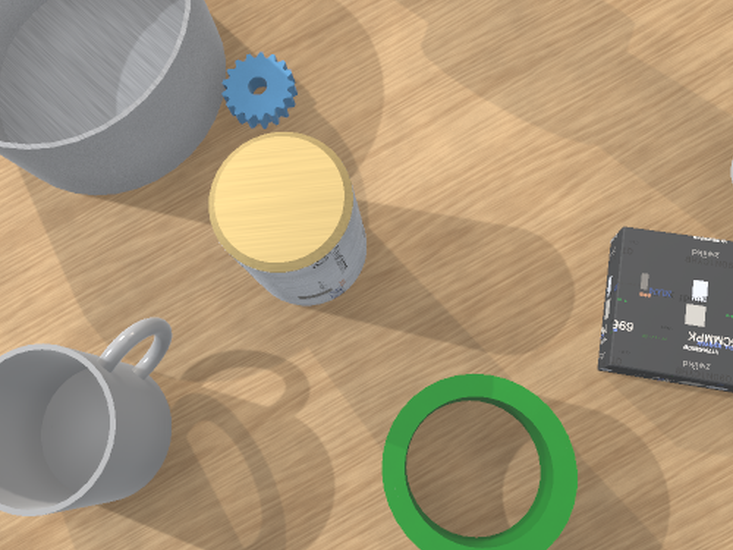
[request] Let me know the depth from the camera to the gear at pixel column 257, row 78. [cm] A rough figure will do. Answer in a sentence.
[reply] The camera sees the gear at pixel column 257, row 78 at a depth of 52 cm.
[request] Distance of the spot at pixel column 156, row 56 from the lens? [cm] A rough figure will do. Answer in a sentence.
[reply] The camera sees the spot at pixel column 156, row 56 at a depth of 54 cm.
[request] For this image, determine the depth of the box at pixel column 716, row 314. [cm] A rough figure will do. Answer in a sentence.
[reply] Measured from the camera, the box at pixel column 716, row 314 is 45 cm away.
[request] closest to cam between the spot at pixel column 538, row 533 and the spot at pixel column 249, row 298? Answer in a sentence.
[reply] Between the spot at pixel column 538, row 533 and the spot at pixel column 249, row 298, the one closer to the camera is the spot at pixel column 538, row 533.
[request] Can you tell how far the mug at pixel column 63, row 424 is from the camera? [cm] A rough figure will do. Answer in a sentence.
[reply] The depth at the mug at pixel column 63, row 424 is 49 cm.
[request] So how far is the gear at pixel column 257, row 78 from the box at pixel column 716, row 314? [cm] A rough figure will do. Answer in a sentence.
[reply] In the real scene, the gear at pixel column 257, row 78 and the box at pixel column 716, row 314 are separated by 31 cm, point to point.
